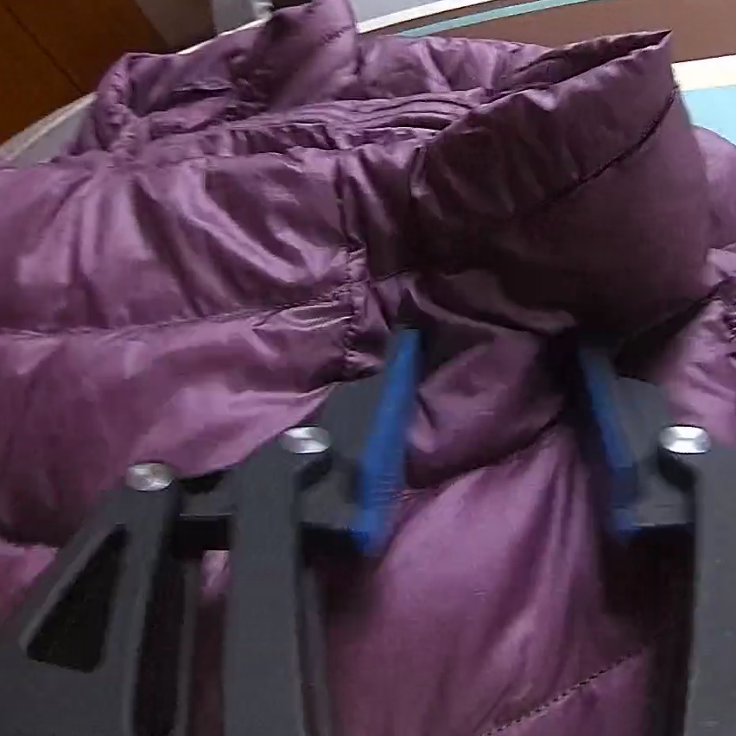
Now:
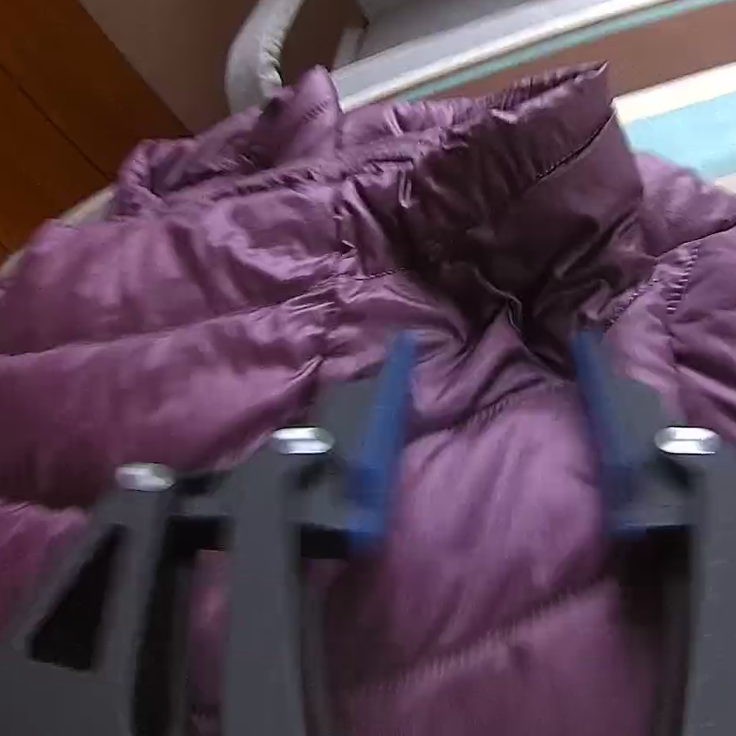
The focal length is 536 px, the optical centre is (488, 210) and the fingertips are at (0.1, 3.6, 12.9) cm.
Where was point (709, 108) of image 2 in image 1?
out of view
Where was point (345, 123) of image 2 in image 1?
[368, 51]
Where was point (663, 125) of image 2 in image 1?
[716, 101]
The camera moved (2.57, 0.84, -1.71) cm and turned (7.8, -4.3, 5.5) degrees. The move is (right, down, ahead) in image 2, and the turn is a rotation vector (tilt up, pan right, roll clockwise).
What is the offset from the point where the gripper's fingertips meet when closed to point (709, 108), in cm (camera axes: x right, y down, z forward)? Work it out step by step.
In image 1: out of view, so can't triangulate
Depth ≈ 18.6 cm
Right of the camera ≈ 8.3 cm
Down from the camera ≈ -3.8 cm
Offset = (right, down, depth) - fingertips = (8.3, -3.8, 18.6) - (0.1, 3.6, 12.9) = (8.2, -7.4, 5.7) cm
Between the fingers? no
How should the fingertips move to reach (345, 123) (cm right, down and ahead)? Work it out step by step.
In image 1: (368, 51)
Lens distortion: small
Corrected for the turn = (368, 51) rotated by (-7.8, 4.3, -5.5) degrees = (402, 139)
Shift in x = 402 - 345 = 57 px
Pixels from centre = 402 - 488 = -86 px
Depth = (focal length × move right - pixels from centre × move ahead) / shift = (536 × 2.57 - (-86) × (-1.71)) / 57 = (1377.52 - 147.06) / 57 = 1230.46 / 57 = 21.6 cm
Right of the camera ≈ -6.0 cm
Down from the camera ≈ -3.7 cm
Offset = (right, down, depth) - fingertips = (-6.0, -3.7, 21.6) - (0.1, 3.6, 12.9) = (-6.1, -7.3, 8.7) cm
Between the fingers? no
